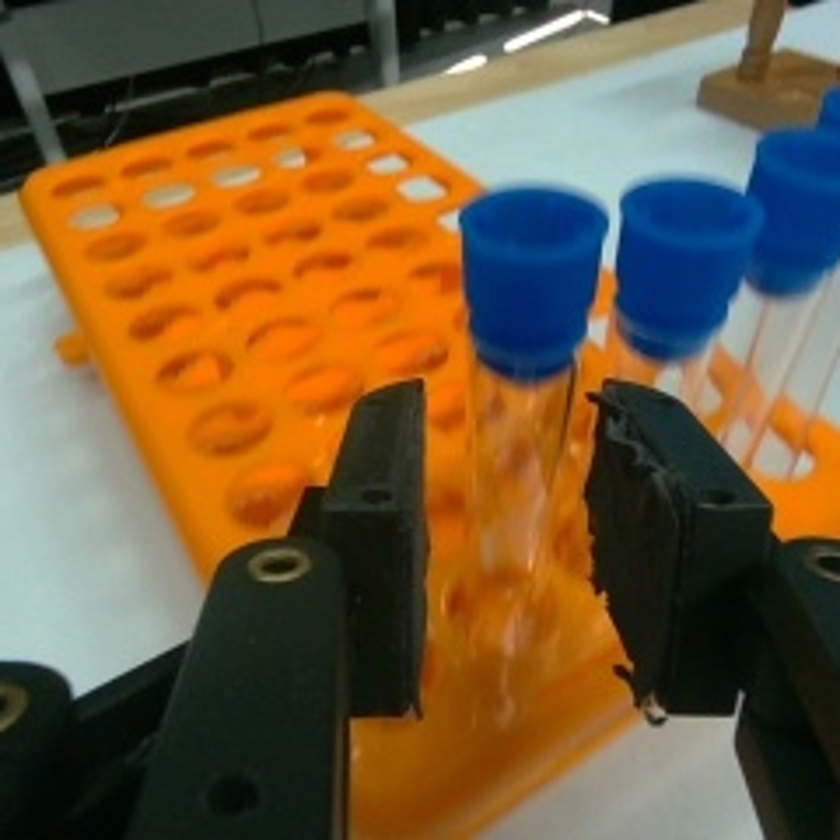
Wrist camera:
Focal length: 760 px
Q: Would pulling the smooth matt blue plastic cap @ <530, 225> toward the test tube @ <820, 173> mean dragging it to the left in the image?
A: no
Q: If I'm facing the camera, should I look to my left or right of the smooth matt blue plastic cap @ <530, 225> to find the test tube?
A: left
